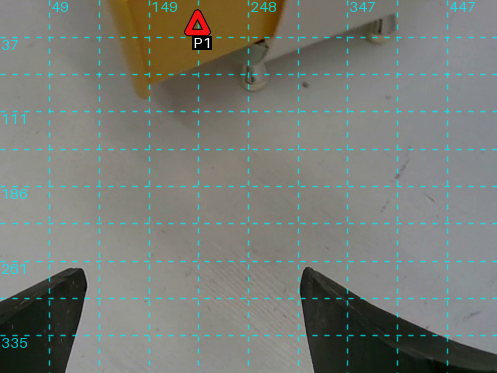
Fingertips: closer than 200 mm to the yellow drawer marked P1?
yes
